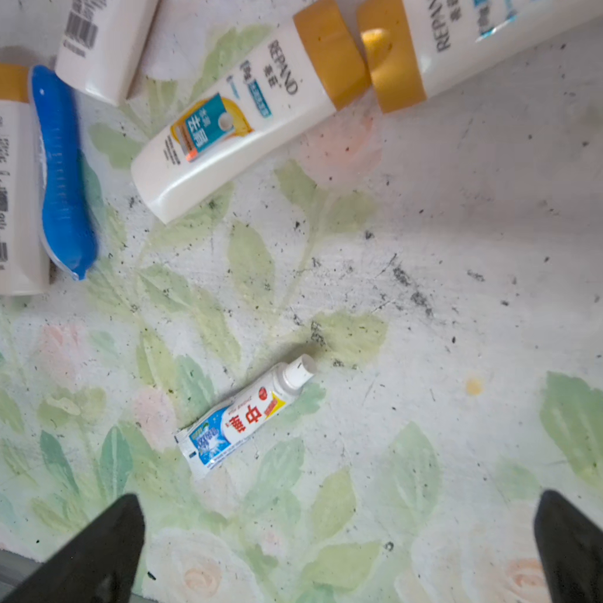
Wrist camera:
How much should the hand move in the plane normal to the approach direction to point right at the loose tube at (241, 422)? Move the gripper 5.1 cm left and 6.4 cm down.
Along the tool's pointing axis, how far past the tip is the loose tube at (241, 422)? The loose tube at (241, 422) is 9.1 cm ahead.
